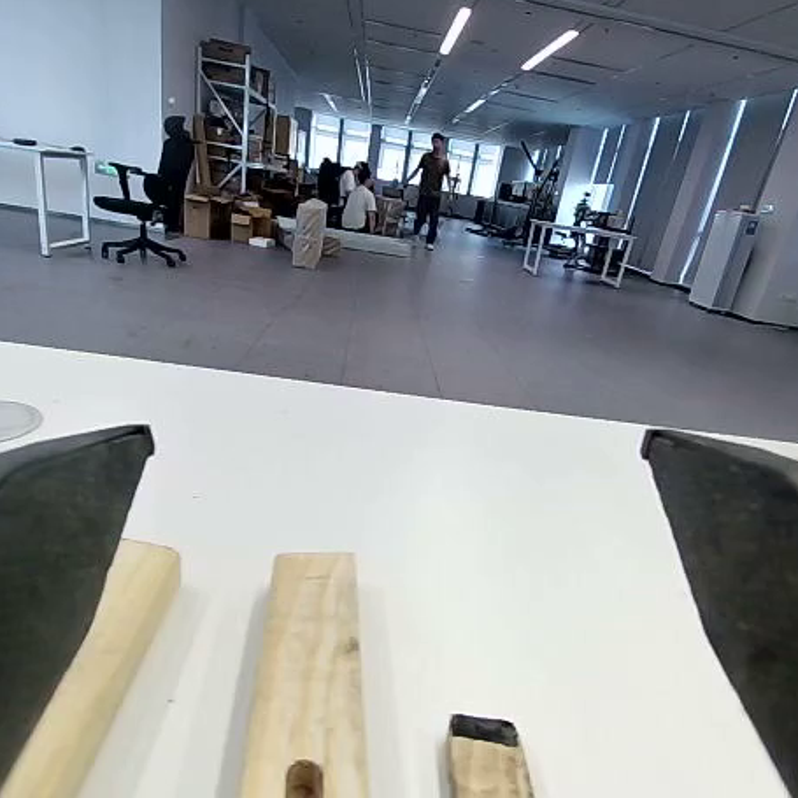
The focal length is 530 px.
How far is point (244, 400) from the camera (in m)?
0.404
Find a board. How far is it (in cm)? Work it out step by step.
Position in the image: (307, 705)
Endpoints: (256, 676), (360, 676)
Span in pixels = 360 - 256 = 104 px
Actual span: about 3.3 cm
Distance from the camera = focal length * actual span / span in pixels = 530 * 3.3 / 104 = 16.8 cm
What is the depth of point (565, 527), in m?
0.314
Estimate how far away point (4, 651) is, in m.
0.059
